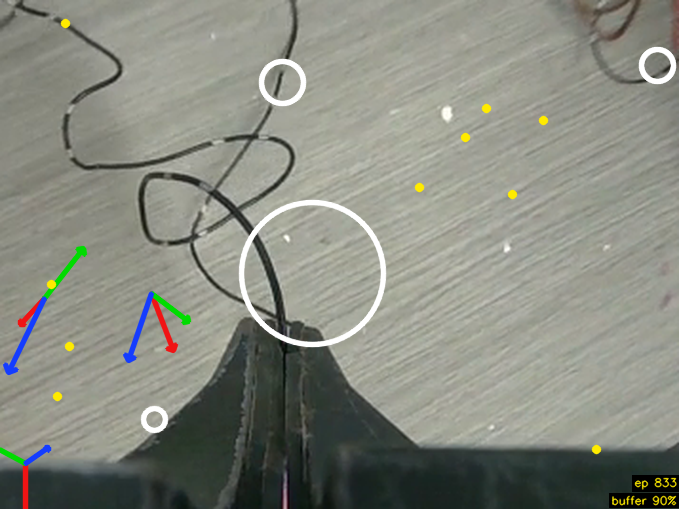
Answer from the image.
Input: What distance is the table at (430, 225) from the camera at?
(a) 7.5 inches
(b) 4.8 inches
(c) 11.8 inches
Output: c
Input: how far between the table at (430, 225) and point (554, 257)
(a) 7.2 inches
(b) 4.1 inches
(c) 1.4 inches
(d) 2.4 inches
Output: d
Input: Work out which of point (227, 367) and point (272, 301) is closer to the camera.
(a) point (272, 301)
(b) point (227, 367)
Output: b
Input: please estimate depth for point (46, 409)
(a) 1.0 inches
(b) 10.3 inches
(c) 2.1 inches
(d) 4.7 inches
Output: b
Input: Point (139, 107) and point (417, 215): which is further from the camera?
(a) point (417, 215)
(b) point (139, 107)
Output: a
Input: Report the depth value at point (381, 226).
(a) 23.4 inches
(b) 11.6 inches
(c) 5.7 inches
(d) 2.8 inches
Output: b
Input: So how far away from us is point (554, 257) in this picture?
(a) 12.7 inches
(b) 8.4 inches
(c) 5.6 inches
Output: a
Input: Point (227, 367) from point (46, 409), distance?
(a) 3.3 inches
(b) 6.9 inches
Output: b
